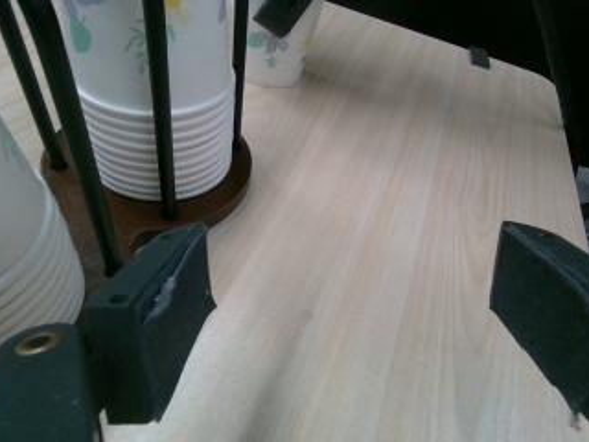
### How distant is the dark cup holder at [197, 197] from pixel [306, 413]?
Just about 114 mm.

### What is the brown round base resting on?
The light wood-grain surface

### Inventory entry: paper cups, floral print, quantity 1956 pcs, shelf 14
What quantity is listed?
1956 pcs

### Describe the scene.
Two dark gripper jaws reach over a light wood-grain surface. On the left, stacks of white paper cups with pastel floral prints stand around a rack with dark rods and a round brown base. Another floral cup is near the top, and the upper right is dark.

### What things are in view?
Paper cups, a rack, a wooden surface, gripper jaws

